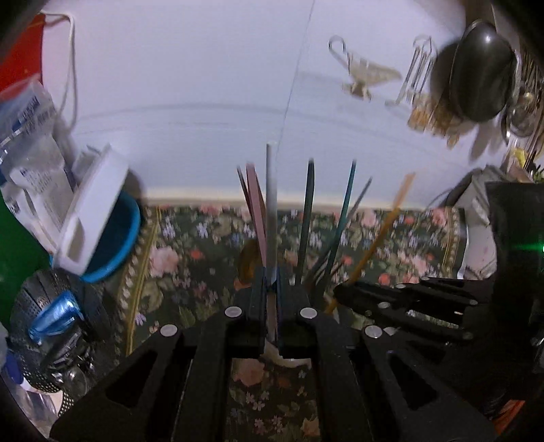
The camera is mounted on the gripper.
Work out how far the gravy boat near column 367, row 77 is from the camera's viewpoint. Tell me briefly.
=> Estimated at 9.0in.
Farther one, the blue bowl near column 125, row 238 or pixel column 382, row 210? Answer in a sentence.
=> Pixel column 382, row 210, it's more distant.
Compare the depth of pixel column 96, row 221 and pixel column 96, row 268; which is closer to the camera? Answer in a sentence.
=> Pixel column 96, row 221 is closest.
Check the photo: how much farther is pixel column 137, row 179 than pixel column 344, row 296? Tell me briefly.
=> Estimated 6.6in.
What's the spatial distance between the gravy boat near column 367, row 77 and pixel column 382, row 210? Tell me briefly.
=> About 11.8in, straight-line.
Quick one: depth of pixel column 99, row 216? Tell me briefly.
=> Estimated at 6.5in.
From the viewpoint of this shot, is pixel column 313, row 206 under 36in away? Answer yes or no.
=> Yes.
